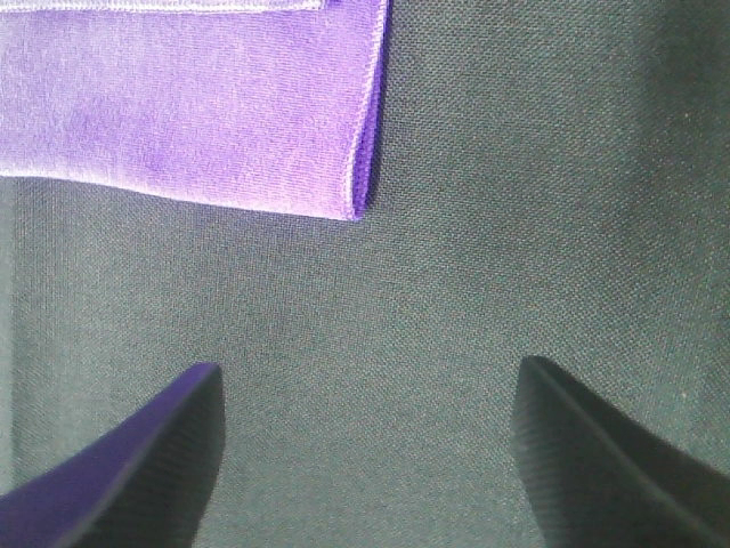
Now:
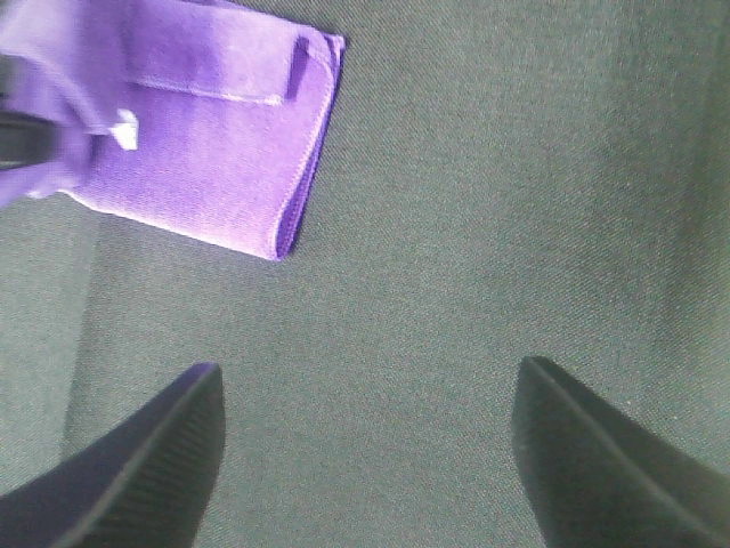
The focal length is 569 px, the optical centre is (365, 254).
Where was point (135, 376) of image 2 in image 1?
[83, 382]
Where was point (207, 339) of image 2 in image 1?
[161, 337]
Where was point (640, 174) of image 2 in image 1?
[703, 99]
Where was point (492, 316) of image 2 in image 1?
[507, 296]
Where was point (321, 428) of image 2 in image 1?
[306, 434]
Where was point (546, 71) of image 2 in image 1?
out of view
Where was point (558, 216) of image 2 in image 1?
[591, 163]
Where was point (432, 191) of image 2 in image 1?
[424, 139]
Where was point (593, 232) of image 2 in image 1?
[639, 182]
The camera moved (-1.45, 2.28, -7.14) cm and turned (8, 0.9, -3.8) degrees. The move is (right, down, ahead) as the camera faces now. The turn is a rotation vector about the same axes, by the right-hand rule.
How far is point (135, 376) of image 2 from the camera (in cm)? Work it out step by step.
Same point in image 1: (83, 382)
Lens distortion: small
Corrected for the turn = (83, 382) rotated by (-8, -0.9, 3.8) degrees = (49, 450)
Shift in x = 49 - 135 = -86 px
Pixels from centre = 49 - 365 = -316 px
Depth = (focal length · move right - pixels from centre · move ahead) / shift = (569 · (-1.45) - (-316) · (-7.14)) / (-86) = (-825.05 - 2256.24) / (-86) = -3081.29 / (-86) = 35.8 cm
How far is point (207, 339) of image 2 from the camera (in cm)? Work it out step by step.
Same point in image 1: (161, 337)
Lens distortion: small
Corrected for the turn = (161, 337) rotated by (-8, -0.9, 3.8) degrees = (137, 406)
Shift in x = 137 - 207 = -70 px
Pixels from centre = 137 - 365 = -228 px
Depth = (focal length · move right - pixels from centre · move ahead) / shift = (569 · (-1.45) - (-228) · (-7.14)) / (-70) = (-825.05 - 1627.92) / (-70) = -2452.97 / (-70) = 35.0 cm
